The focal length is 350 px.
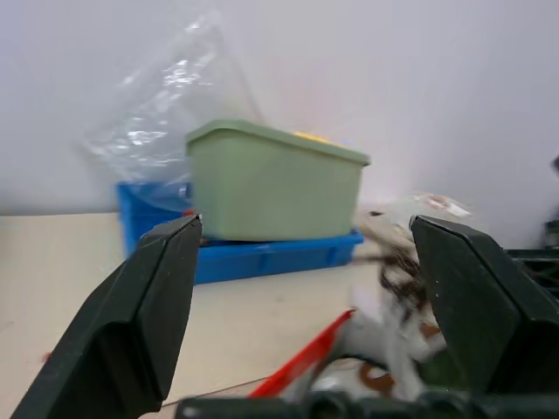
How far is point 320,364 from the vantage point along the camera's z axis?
0.992 ft

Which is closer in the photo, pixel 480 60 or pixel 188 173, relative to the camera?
pixel 188 173

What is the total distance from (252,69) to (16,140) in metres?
0.39

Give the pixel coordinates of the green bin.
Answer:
(275, 187)

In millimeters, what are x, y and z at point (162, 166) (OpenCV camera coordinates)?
(-189, -72, 554)

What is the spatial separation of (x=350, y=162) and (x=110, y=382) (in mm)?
523

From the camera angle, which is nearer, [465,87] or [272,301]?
[272,301]

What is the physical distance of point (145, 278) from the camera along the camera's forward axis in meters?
0.07

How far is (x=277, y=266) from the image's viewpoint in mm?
496

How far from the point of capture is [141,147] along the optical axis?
542 millimetres

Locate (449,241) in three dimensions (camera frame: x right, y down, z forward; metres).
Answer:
(0.041, 0.007, 0.083)

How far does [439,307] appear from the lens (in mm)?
85

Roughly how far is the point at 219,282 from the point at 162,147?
0.796 feet

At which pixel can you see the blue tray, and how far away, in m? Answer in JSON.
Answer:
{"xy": [253, 257], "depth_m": 0.467}

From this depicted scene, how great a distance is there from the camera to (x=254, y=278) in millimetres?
488

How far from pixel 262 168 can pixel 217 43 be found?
25.3cm

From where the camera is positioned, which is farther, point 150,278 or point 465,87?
point 465,87

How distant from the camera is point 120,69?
1.692 feet

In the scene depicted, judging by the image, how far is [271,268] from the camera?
0.49m
